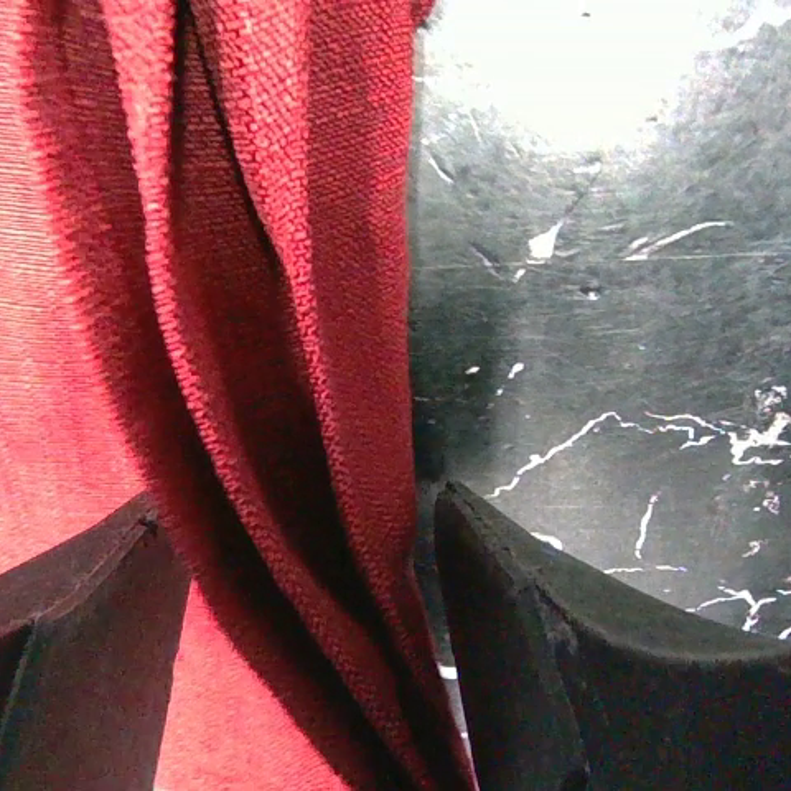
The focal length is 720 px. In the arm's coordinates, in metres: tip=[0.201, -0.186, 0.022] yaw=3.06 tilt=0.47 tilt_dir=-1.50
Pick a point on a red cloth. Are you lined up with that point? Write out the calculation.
Red cloth: at (23, 254)
Spot straight below the gripper: (311, 487)
Gap right in the image ≈ -0.056 m
Gap up in the image ≈ 0.048 m
Image right, in the arm's axes = (cos(yaw), sin(yaw)) = (cos(3.06), sin(3.06)) = (-0.997, 0.082)
Image up, in the arm's axes = (-sin(yaw), cos(yaw)) = (-0.082, -0.997)
Move = gap right * image right + gap up * image up = -0.056 * (-0.997, 0.082) + 0.048 * (-0.082, -0.997) = (0.052, -0.052) m
Goal = tip + move = (0.201, -0.186) + (0.052, -0.052) = (0.253, -0.238) m
Distance to move = sqrt(0.052^2 + (-0.052)^2) = 0.074 m
Lined up (within 0.02 m)? 0.074 >= 0.02, so no
